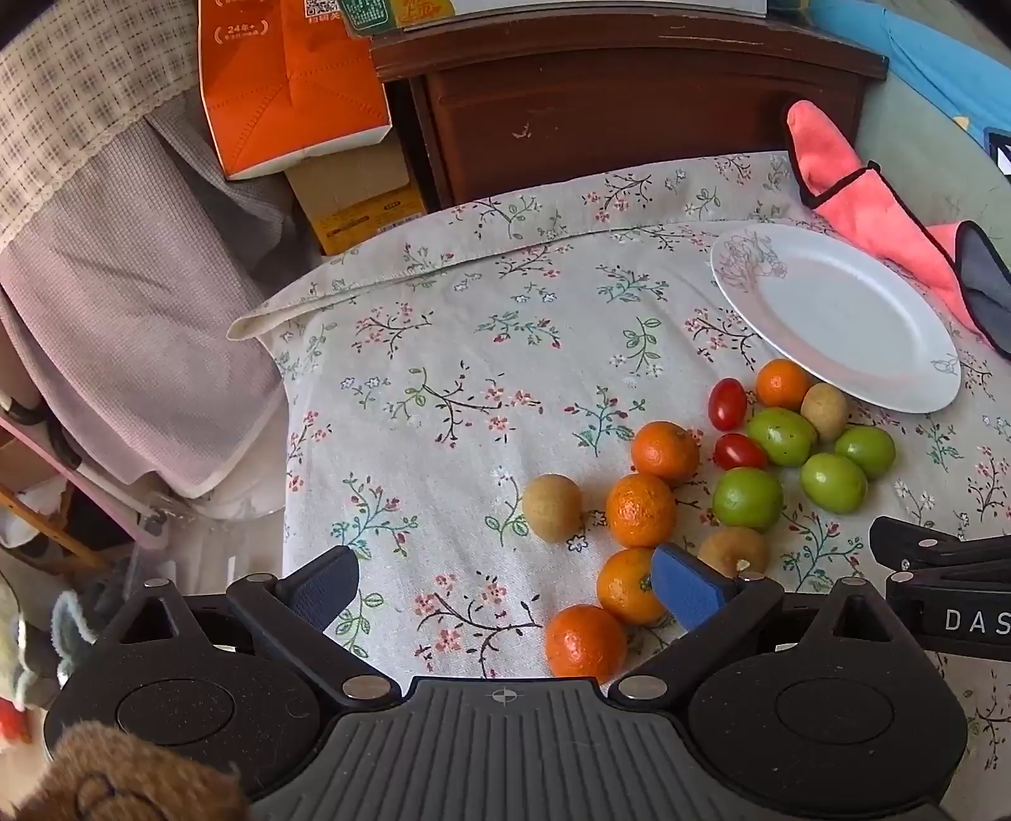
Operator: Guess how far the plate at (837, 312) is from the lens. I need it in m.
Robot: 0.261
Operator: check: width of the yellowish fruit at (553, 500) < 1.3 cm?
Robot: No
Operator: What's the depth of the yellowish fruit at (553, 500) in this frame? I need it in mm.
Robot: 197
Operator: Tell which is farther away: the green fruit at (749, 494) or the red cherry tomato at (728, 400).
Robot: red cherry tomato
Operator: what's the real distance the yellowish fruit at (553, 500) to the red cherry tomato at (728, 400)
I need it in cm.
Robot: 10.5
